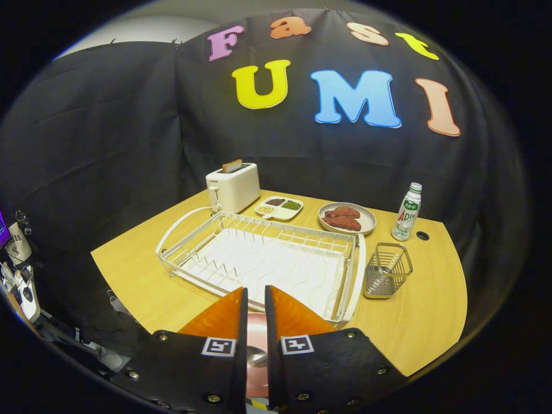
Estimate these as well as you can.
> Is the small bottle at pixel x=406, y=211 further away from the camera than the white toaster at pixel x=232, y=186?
no
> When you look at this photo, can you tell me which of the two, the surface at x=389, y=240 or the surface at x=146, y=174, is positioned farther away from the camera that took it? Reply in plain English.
Comparing how far the surface at x=389, y=240 and the surface at x=146, y=174 are from the camera, the farther is the surface at x=146, y=174.
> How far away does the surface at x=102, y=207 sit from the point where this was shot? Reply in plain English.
The z-distance from the camera to the surface at x=102, y=207 is 0.700 m.
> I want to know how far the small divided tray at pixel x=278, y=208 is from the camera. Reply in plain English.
The photo places the small divided tray at pixel x=278, y=208 at a depth of 0.699 m.
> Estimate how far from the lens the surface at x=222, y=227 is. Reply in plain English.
The scene depth at the surface at x=222, y=227 is 0.555 m.
